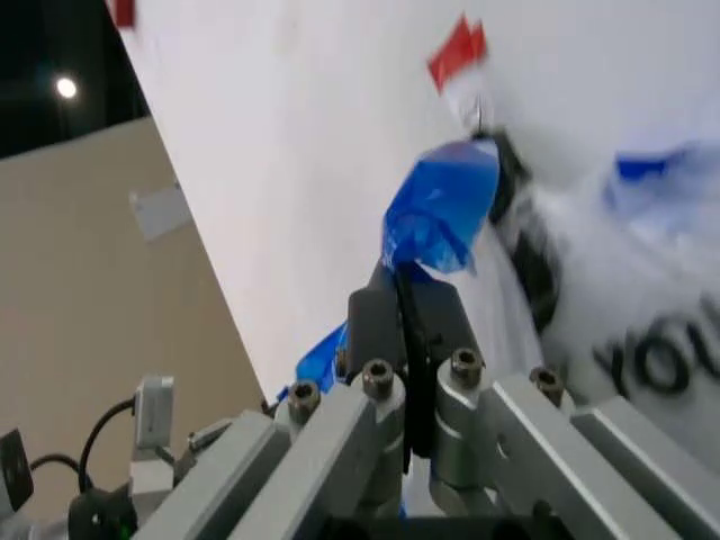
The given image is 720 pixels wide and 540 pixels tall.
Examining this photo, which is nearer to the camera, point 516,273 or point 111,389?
point 516,273

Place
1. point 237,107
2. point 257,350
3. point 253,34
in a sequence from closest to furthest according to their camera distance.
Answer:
point 253,34 → point 237,107 → point 257,350

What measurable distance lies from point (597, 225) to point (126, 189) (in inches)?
92.01

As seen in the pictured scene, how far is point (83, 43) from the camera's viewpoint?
11.514 ft

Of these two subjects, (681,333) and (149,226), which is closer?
(681,333)

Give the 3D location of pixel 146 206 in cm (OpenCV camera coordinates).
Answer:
(-118.8, -28.3, 209.0)

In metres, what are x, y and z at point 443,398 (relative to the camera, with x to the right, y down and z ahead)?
(0.022, 0.023, 0.088)

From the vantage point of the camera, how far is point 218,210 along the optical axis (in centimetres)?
81.8

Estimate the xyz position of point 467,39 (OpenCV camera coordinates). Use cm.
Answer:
(10.0, -15.4, 32.2)

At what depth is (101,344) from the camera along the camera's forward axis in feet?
6.037

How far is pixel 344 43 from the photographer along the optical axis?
0.424 metres

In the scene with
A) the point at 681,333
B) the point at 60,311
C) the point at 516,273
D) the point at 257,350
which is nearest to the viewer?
the point at 681,333

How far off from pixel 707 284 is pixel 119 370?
2194mm

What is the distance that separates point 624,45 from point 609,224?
9.1 centimetres

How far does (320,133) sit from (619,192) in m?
0.353

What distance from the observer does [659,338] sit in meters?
0.230

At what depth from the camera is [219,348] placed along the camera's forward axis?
2129mm

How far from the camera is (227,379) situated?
2.115 m

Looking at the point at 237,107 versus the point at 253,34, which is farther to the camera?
the point at 237,107

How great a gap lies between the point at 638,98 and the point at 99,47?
4572 mm

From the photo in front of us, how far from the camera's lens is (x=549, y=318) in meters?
0.282

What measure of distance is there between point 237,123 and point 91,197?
178.8 cm

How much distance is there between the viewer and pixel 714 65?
21.9 centimetres
